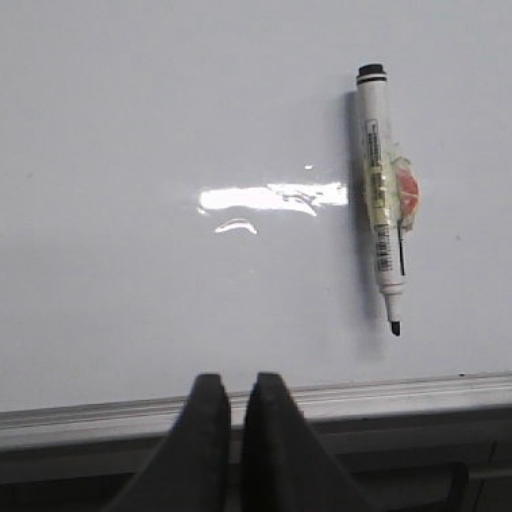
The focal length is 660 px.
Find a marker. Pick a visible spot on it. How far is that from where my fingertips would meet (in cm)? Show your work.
Where the fingertips would meet: at (237, 421), depth ~ 11.6 cm
Marker: at (372, 104), depth ~ 33.7 cm
Forward = object depth - fingertip depth = 33.7 - 11.6 = 22.1 cm
Right of the fingertips ~ 6.7 cm
Down from the fingertips ~ -9.8 cm
Straight-line distance = sqrt(forward**2 + right**2 + down**2) = sqrt(22.1**2 + 6.7**2 + (-9.8)**2) = 25.1 cm
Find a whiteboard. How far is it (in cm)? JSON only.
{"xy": [84, 197], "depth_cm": 34.1}
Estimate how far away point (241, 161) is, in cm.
35.0
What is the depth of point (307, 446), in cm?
8.8
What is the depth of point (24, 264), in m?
0.337
